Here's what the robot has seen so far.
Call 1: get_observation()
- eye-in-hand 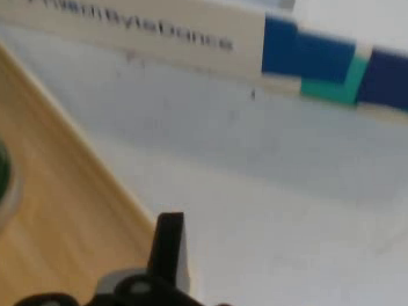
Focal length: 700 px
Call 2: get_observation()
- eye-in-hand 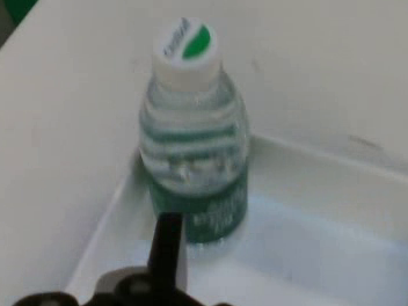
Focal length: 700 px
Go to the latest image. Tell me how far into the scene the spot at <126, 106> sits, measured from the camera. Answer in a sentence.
That's 53.5cm.
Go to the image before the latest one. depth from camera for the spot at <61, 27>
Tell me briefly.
Depth: 42.2cm.
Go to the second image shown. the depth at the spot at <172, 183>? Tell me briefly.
37.8cm from the camera.
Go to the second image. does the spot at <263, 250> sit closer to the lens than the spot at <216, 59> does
no
